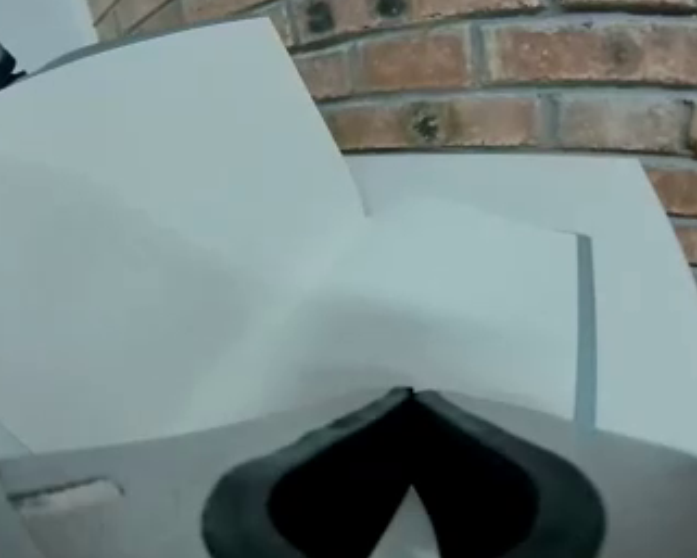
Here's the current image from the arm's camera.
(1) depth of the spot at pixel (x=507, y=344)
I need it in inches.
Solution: 5.1
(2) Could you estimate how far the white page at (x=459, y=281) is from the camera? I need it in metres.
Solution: 0.164
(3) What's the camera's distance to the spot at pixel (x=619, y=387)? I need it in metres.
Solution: 0.096
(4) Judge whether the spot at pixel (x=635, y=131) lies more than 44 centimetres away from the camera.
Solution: Nope.
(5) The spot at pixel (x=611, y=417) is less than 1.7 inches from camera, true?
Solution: Nope.
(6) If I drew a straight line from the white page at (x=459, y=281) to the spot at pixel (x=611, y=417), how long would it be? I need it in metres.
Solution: 0.095
